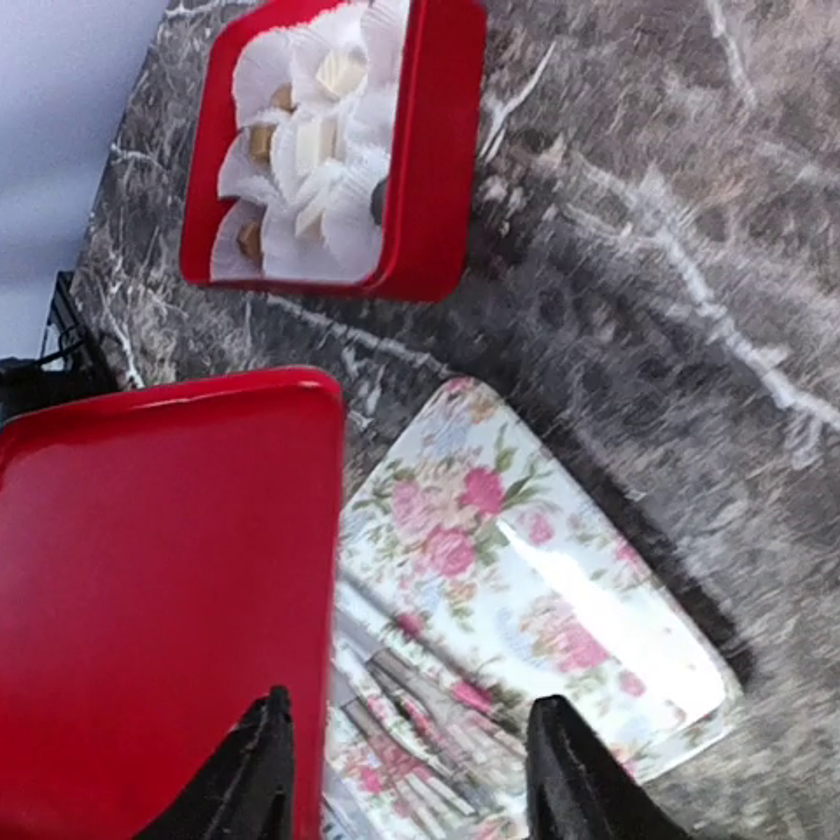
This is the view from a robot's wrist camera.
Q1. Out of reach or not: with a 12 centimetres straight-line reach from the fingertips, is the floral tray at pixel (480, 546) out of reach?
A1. Yes.

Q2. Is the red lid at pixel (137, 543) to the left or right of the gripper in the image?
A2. Left.

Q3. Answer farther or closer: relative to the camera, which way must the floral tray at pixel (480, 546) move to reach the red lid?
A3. Closer.

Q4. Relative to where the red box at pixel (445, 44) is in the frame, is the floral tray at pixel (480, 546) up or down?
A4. Down.

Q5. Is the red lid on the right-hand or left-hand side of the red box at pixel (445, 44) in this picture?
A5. Left.

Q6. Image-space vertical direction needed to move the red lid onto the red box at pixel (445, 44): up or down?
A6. Up.

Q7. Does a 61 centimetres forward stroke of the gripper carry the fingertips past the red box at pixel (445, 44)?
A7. Yes.

